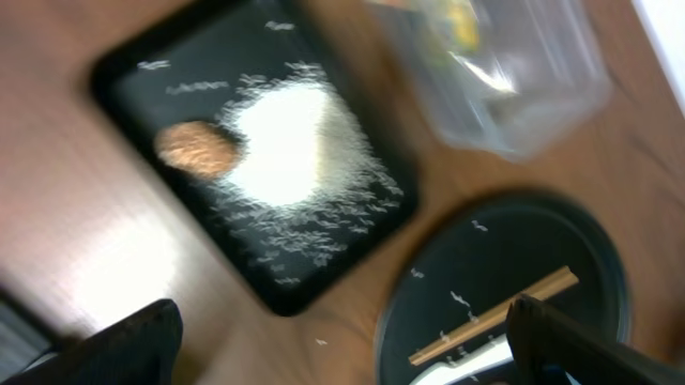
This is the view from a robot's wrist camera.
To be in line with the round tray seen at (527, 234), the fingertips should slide 22.6 centimeters right.
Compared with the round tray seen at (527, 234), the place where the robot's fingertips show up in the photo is lower.
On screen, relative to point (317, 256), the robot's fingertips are lower.
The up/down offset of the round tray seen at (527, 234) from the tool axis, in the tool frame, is 16.4 centimeters down.
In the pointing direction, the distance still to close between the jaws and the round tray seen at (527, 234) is 29.3 centimeters.
